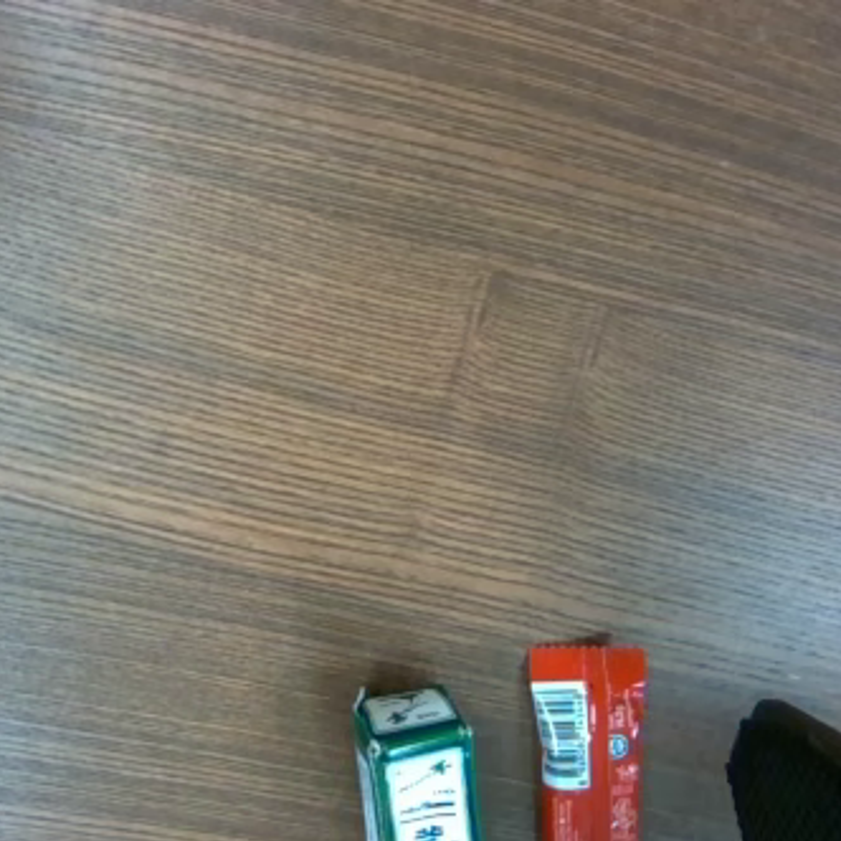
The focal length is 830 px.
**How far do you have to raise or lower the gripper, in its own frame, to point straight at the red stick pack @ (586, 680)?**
down 96 mm

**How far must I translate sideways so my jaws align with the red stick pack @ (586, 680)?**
right 77 mm

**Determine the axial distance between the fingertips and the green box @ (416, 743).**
95 mm

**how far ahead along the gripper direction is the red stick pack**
122 mm

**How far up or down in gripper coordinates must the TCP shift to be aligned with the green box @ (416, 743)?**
down 95 mm

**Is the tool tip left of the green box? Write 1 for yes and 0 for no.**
1

